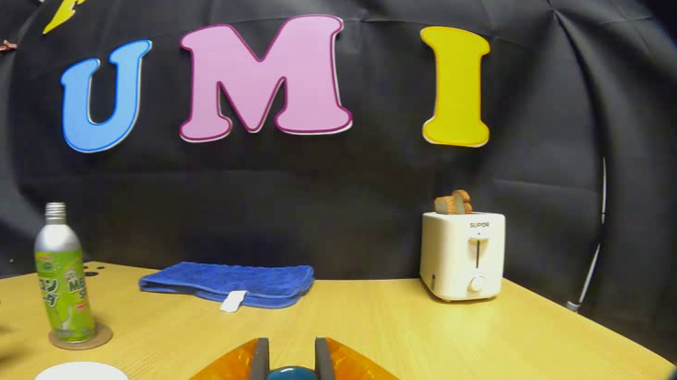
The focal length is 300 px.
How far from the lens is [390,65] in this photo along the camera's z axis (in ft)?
1.903

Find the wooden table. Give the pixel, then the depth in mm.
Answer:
(509, 362), 239 mm

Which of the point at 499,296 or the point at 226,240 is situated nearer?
the point at 499,296

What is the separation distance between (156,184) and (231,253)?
27.2 centimetres

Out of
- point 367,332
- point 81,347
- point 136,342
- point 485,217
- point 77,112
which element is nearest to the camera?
point 81,347

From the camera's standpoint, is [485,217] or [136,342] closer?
[136,342]

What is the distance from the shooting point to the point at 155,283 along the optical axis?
0.517 metres

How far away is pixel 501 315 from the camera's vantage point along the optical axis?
38.0 cm

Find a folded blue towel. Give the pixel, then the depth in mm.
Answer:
[229,285], 538 mm

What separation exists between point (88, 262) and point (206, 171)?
1.756 feet

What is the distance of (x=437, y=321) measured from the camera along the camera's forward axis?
39.4 centimetres

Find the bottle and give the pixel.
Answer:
(63, 287)

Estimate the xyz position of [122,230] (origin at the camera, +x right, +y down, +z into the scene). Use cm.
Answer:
(-57.8, 11.6, 63.2)

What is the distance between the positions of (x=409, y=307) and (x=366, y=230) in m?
0.237

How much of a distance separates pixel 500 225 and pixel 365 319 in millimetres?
281

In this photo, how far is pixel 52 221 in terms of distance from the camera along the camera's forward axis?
22.7 centimetres

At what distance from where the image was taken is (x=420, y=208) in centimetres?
64.9

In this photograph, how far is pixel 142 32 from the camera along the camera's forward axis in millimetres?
542

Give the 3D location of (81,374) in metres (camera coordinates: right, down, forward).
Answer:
(-0.191, 0.159, 0.114)

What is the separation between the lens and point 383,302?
0.510 m

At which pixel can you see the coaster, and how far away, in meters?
[103,337], 0.253 meters

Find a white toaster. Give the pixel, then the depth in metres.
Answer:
(461, 254), 0.451 metres
